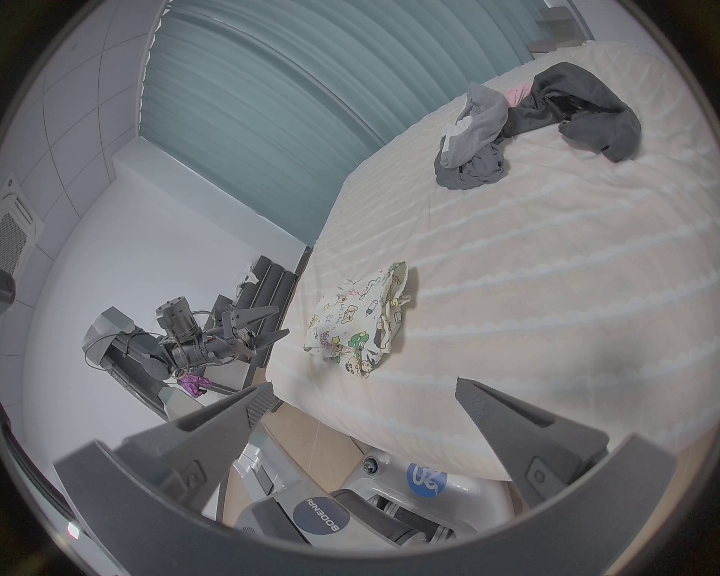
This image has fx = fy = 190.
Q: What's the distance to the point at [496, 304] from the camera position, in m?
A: About 0.243 meters.
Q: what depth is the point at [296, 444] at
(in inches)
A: The camera is 40.8 inches from the point at [296, 444].
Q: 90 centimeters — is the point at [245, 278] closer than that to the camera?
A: no
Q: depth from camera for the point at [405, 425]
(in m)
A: 0.253 meters or so.
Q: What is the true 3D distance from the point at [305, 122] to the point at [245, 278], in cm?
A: I get 170.7 centimeters.
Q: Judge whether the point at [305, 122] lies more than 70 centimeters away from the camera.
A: yes
